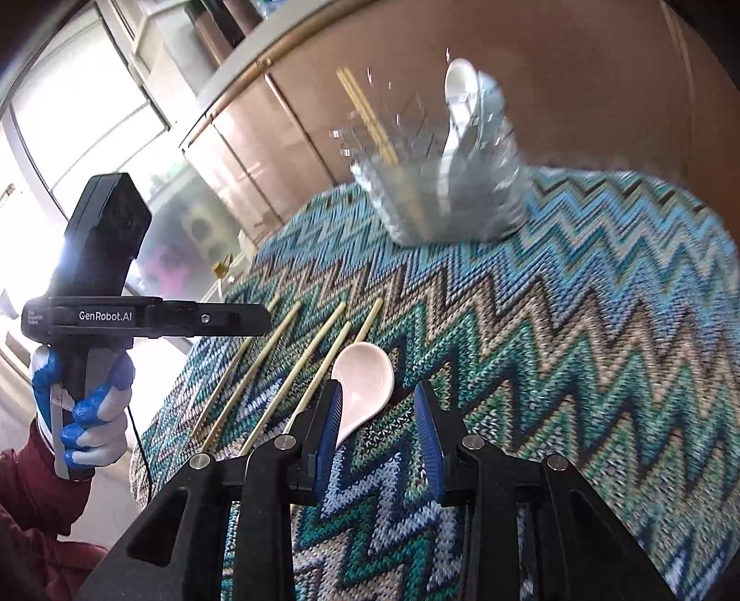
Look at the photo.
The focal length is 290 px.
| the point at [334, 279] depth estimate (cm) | 29.5 |
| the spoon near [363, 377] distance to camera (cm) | 18.9 |
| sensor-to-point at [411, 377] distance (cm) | 19.0 |
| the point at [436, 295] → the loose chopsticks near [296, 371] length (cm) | 13.2 |
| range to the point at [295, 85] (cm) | 32.2 |
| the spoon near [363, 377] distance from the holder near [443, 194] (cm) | 14.9 |
